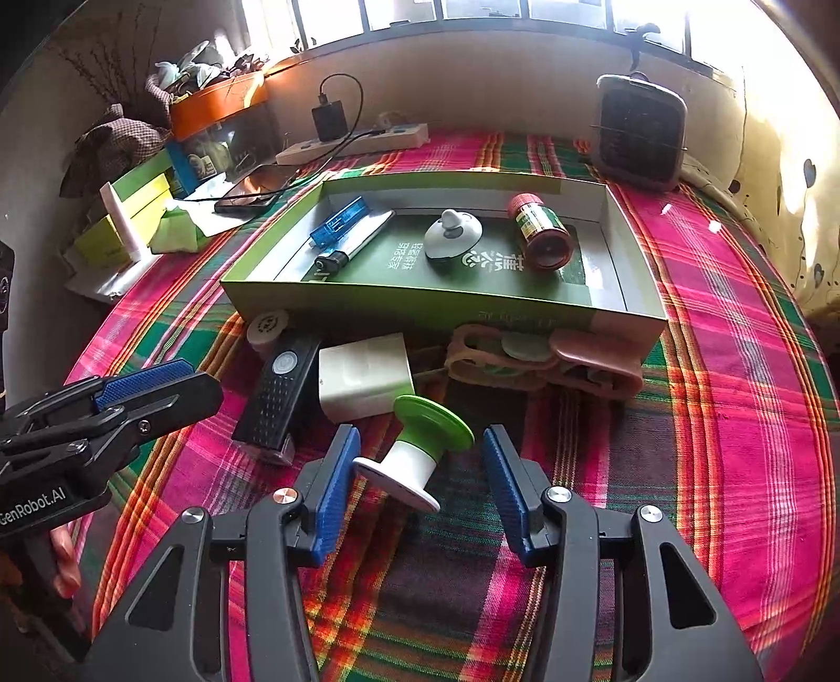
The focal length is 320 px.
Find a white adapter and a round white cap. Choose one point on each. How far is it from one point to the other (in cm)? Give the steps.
White adapter: at (364, 375), depth ~ 13.2 cm
Round white cap: at (268, 327), depth ~ 16.3 cm
Gap in the image plane ~ 6.4 cm
Depth gap = 16.3 - 13.2 = 3.1 cm
Straight-line distance = sqrt(gap in the image plane**2 + depth gap**2) = sqrt(6.4**2 + 3.1**2) = 7.1 cm
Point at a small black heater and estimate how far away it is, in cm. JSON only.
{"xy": [637, 139], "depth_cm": 23.6}
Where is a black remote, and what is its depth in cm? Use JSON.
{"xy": [277, 395], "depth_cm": 13.0}
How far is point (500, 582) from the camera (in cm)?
9.1
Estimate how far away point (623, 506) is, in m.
0.10
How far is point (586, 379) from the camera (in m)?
0.13
